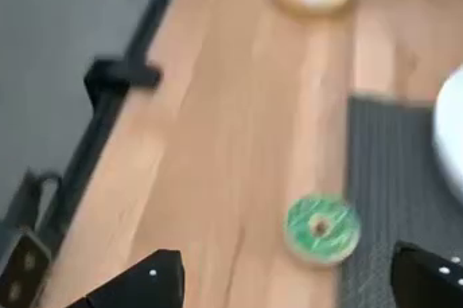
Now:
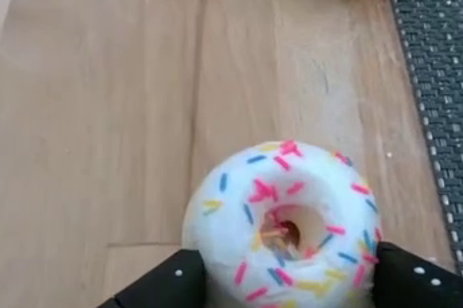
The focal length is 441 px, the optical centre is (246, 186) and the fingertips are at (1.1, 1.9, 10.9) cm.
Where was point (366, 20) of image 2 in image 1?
[320, 286]
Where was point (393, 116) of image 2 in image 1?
out of view
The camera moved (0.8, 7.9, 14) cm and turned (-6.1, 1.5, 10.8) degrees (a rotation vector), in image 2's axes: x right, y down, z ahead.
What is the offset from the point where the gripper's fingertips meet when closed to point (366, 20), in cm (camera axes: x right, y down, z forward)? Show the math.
Match in image 1: (320, 286)
Lens distortion: small
Corrected for the turn = (320, 286) rotated by (6.1, -1.5, -10.8) degrees = (320, 223)
Disparity in y = 223 − 20 = 203 px
Pixels from centre = 223 − 186 = 37 px
Depth = (focal length × move down − pixels from centre × move ahead) / disparity = (441 × 7.9 − 37 × 14) / 203 = (3483.9 − 518) / 203 = 2965.9 / 203 = 14.6 cm
Right of the camera = (x − centre x) × depth / focal length = (366 − 246) × 14.6 / 441 = 4.0 cm
Down from the camera = (y − centre y) × depth / focal length = (20 − 186) × 14.6 / 441 = -5.5 cm
Offset = (right, down, depth) − fingertips = (4.0, -5.5, 14.6) − (1.1, 1.9, 10.9) = (2.9, -7.4, 3.7) cm
Would closing now pinch that exact spot? no
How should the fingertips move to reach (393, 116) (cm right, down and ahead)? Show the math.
Match in image 1: out of view, so can't triangulate
Depth ≈ 12.9 cm
Right of the camera = (x − centre x) × depth / focal length = (393 − 246) × 12.9 / 441 = 4.3 cm
Down from the camera = (y − centre y) × depth / focal length = (116 − 186) × 12.9 / 441 = -2.0 cm
Offset = (right, down, depth) − fingertips = (4.3, -2.0, 12.9) − (1.1, 1.9, 10.9) = (3.2, -3.9, 2.0) cm
Would closing now pinch that exact spot? no
